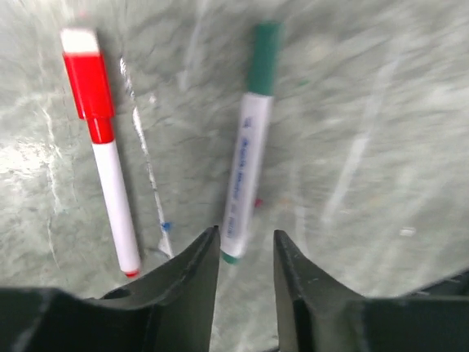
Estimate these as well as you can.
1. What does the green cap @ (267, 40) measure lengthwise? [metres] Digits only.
0.030
